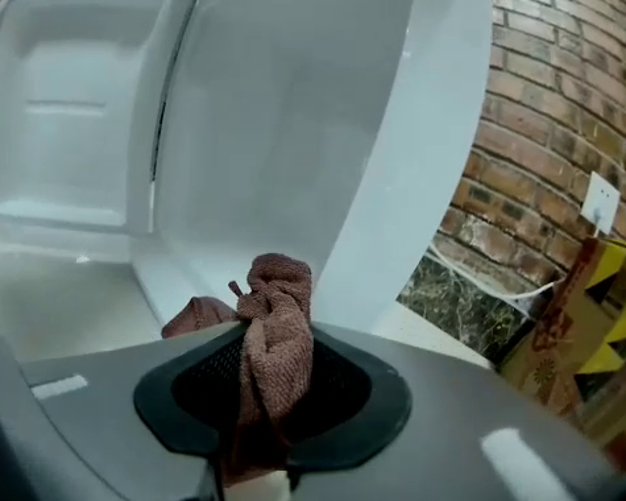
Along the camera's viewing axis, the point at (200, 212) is 27.2 cm out.
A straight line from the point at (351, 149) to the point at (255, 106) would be 15.6 cm long.
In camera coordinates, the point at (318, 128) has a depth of 24.9 cm.
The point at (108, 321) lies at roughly 15.0 cm from the camera.
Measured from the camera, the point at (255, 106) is 23.6 cm away.
